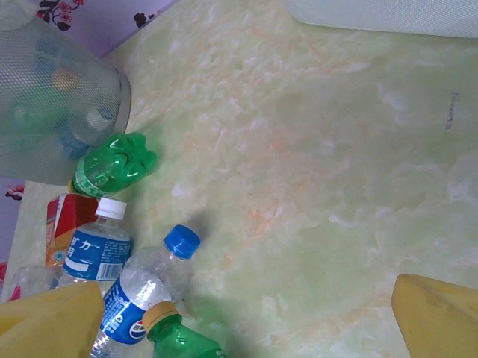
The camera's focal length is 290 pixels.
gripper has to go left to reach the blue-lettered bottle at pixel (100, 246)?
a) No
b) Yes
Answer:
b
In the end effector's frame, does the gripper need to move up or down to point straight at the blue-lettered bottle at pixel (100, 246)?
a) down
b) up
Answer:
a
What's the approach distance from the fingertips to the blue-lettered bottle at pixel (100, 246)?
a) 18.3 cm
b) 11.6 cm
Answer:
a
